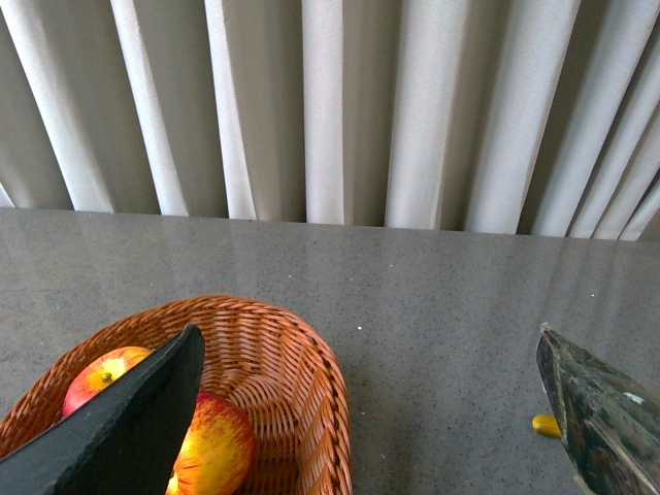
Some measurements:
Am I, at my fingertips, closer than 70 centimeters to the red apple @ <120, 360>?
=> yes
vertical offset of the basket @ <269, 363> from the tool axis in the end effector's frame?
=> down 21.3 centimeters
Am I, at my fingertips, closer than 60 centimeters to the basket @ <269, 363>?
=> yes
